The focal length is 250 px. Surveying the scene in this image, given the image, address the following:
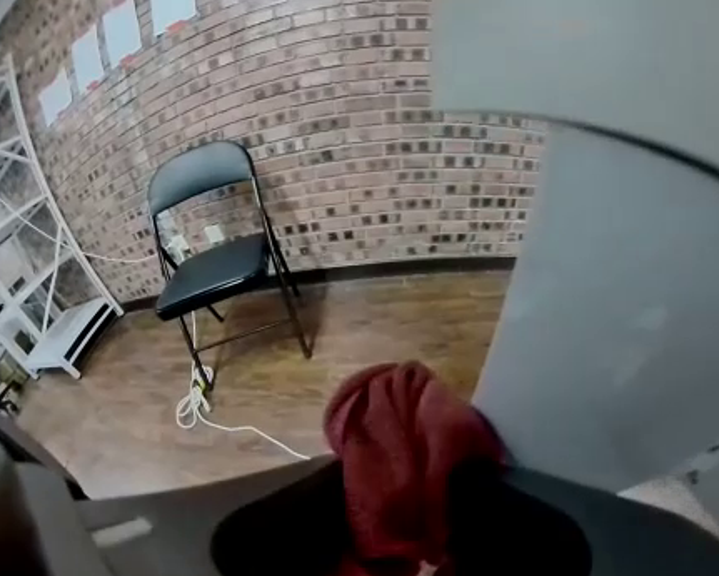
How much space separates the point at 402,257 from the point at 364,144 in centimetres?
56.8

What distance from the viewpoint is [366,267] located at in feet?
4.409

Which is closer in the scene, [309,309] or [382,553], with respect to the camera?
[382,553]

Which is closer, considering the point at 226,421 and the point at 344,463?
the point at 344,463

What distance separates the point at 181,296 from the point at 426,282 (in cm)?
105.2

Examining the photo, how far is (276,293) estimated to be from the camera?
4.666ft

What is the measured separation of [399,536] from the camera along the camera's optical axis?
0.060 m

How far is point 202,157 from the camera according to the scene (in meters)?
0.881

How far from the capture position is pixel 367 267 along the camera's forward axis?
1343 mm

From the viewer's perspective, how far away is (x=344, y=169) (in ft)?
3.518

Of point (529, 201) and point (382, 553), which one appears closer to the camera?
point (382, 553)

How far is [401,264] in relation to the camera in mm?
1316

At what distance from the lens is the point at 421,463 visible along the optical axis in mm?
73

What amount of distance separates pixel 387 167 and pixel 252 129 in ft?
1.924

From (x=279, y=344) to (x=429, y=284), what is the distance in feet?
2.548

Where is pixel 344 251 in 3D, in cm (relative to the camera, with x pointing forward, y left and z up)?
(130.1, 7.7, 18.7)

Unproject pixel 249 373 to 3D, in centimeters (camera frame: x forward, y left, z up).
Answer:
(97.4, 46.0, -33.3)

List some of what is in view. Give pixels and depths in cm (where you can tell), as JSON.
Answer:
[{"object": "red cloth", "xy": [399, 431], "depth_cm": 8.3}, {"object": "white table", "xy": [664, 296]}]
